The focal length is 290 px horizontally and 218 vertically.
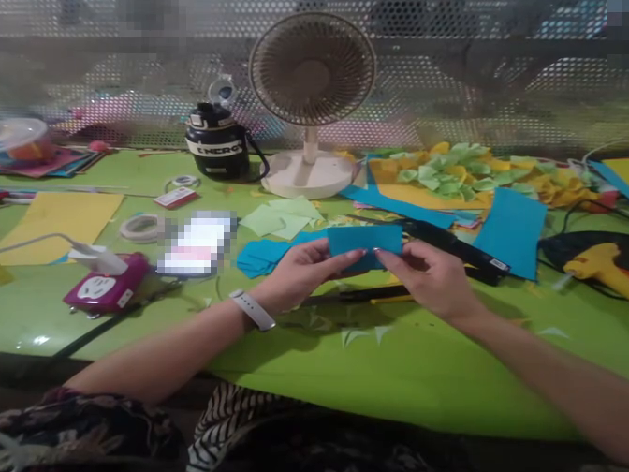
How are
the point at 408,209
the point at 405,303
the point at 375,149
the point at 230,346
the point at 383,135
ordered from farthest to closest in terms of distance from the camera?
the point at 383,135, the point at 375,149, the point at 408,209, the point at 405,303, the point at 230,346

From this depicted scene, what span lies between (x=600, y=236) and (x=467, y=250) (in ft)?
0.876

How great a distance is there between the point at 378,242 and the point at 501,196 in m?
0.321

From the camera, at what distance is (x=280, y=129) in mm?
671

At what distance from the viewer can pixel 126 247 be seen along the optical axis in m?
0.444

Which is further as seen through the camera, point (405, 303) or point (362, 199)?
point (362, 199)

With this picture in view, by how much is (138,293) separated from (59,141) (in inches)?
26.33

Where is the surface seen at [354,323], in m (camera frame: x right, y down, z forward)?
(0.047, 0.137, 0.351)

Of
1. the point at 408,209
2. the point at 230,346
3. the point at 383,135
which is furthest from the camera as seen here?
the point at 383,135

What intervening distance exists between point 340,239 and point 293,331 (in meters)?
0.152

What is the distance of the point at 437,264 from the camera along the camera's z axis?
0.294 metres

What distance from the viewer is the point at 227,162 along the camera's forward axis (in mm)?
567

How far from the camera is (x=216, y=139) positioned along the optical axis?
52.7 centimetres

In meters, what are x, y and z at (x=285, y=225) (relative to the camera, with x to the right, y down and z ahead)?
(-0.049, -0.023, 0.487)

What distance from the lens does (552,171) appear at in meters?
0.604

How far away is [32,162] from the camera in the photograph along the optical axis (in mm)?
607

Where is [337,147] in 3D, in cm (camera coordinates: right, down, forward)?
(5.3, -27.4, 68.2)

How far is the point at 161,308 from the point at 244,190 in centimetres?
33.0

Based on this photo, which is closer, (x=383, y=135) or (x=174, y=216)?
(x=174, y=216)

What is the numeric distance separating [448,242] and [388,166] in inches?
11.34

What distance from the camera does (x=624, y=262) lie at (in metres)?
0.448

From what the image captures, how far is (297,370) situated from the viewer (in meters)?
0.306

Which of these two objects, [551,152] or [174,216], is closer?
[174,216]
